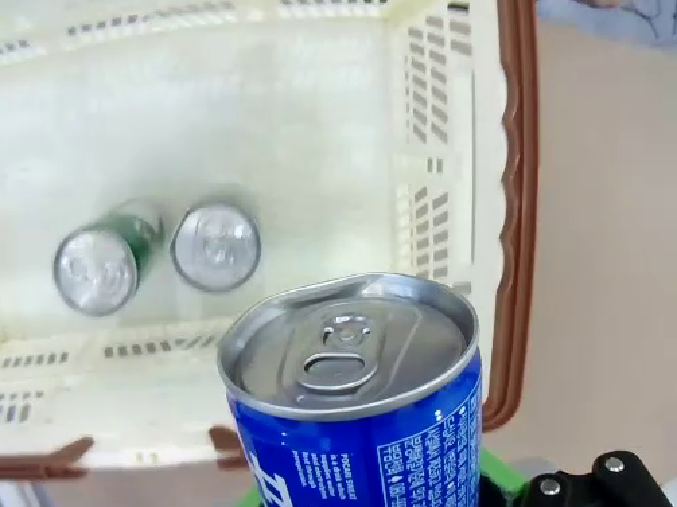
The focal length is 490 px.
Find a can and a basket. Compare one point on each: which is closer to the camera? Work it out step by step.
Can: at (350, 374), depth ≈ 9.1 cm
Basket: at (338, 102), depth ≈ 36.5 cm
Depths: 9.1 < 36.5
Answer: can
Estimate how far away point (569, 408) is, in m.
0.51
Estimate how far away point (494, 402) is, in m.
0.24
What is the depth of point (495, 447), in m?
0.50
